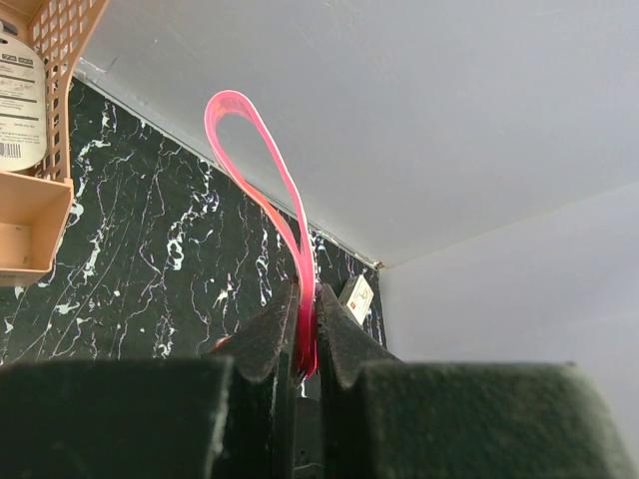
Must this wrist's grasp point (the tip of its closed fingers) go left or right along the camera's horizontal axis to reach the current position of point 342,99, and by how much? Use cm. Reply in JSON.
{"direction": "right", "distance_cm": 4.7}

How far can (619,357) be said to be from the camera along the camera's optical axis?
64.3 centimetres

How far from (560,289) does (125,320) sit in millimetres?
746

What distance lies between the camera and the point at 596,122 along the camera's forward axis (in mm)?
625

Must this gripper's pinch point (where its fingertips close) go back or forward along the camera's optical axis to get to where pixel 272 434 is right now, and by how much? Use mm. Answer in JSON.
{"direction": "back", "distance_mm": 94}

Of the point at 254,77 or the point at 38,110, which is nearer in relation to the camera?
the point at 38,110

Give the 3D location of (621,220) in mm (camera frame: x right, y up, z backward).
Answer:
(577, 41, -720)

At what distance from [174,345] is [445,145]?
1.724 ft

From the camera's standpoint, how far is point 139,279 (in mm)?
448

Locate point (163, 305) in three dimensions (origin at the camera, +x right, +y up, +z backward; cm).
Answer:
(-17.6, -7.6, -46.1)

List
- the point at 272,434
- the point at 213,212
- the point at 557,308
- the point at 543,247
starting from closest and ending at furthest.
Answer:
the point at 272,434 < the point at 213,212 < the point at 557,308 < the point at 543,247

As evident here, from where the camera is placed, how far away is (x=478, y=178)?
0.734 m

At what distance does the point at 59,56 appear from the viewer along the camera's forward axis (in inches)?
14.97

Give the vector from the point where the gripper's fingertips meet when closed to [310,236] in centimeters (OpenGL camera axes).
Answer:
(-0.3, 3.1, -62.9)

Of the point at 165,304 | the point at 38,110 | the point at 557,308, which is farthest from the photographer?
the point at 557,308

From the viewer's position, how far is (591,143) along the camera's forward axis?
2.174 ft

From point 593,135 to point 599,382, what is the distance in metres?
0.414

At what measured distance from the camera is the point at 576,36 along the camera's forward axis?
50.5 cm

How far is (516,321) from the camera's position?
76.4 cm

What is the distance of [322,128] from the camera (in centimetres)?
62.3

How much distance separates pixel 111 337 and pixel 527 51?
62.4 cm

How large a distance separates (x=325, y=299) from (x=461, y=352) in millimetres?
778

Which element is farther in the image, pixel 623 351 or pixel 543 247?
pixel 543 247

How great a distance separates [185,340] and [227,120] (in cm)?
33.0

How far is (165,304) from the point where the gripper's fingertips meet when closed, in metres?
0.363

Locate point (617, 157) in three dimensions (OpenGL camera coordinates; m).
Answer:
(0.546, 0.152, -0.691)

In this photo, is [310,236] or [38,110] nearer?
[38,110]
